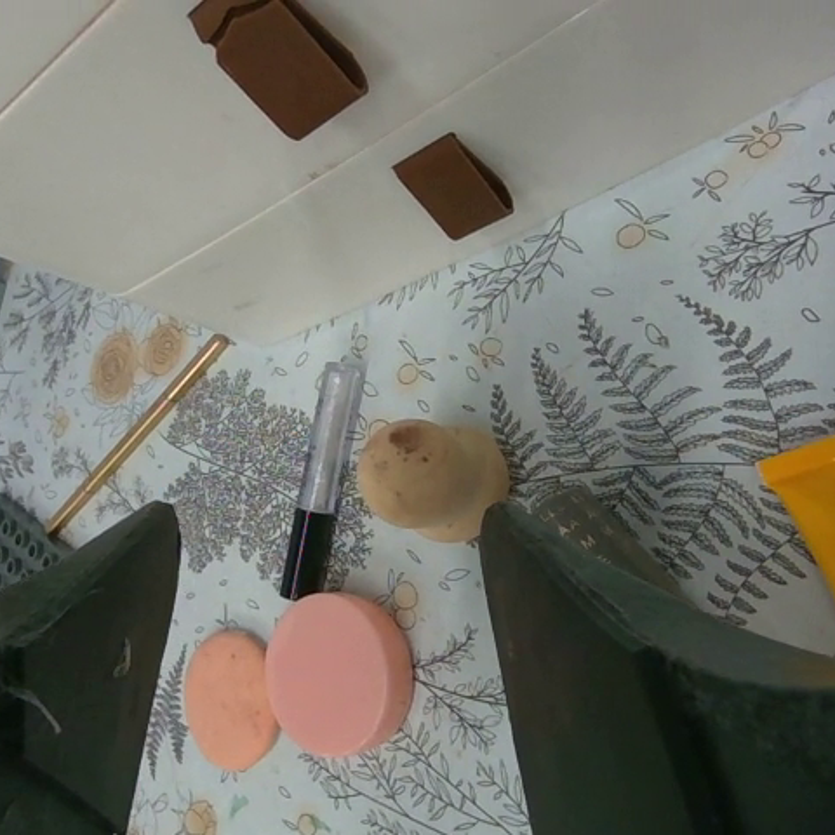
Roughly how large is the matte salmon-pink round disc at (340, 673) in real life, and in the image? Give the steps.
True size ≈ 5.3 cm
Opposite edges: (340, 594), (340, 755)
Apparent size = 755 − 594 = 161 px
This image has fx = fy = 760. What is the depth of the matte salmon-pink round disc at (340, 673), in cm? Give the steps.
Distance from the camera = focal length × true size / apparent size = 760 × 5.3 / 161 = 25.0 cm
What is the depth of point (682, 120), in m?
0.21
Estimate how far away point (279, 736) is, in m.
0.29
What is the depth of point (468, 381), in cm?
26.1
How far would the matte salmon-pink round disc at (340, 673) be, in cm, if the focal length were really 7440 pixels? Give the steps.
Distance from the camera = focal length × true size / apparent size = 7440 × 5.3 / 161 = 244.9 cm
